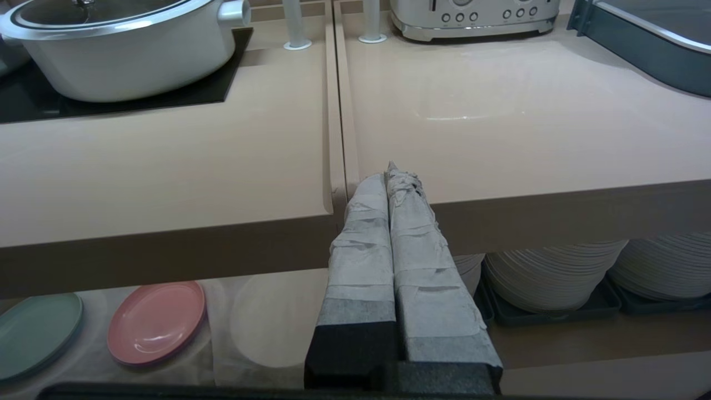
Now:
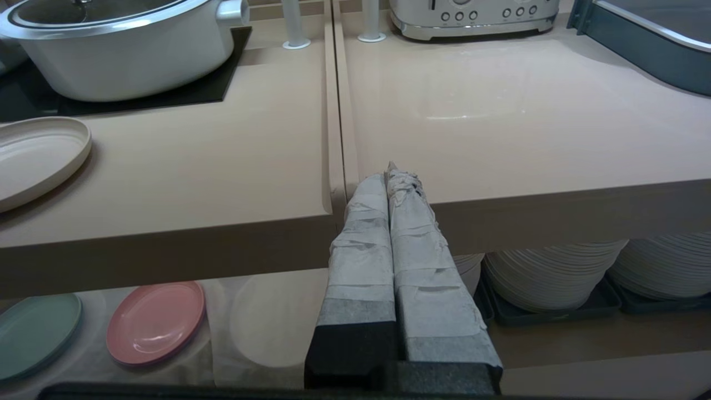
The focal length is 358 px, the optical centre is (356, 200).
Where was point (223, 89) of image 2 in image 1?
[224, 90]
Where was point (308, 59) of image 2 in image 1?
[308, 60]
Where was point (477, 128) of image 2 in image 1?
[477, 128]
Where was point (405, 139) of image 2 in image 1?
[405, 140]
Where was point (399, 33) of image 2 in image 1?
[399, 34]
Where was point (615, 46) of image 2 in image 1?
[615, 48]
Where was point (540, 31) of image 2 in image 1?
[540, 32]
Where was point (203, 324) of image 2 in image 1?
[204, 325]
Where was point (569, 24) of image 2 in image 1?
[569, 26]
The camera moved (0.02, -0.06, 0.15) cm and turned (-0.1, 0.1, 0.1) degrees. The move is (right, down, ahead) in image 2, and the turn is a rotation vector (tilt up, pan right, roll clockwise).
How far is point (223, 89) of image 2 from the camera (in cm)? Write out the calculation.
Same point in image 1: (224, 90)
Lens distortion: small
Without the rotation = (224, 90) rotated by (0.1, -0.1, -0.1) degrees = (223, 89)
Shift in x = 223 - 223 = 0 px, too small to triangulate
Depth by eye ≈ 55.0 cm
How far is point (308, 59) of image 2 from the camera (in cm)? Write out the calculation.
Same point in image 1: (308, 60)
Lens distortion: small
Without the rotation = (308, 60) rotated by (0.1, -0.1, -0.1) degrees = (307, 59)
Shift in x = 307 - 308 = -1 px, too small to triangulate
Depth by eye ≈ 62.2 cm
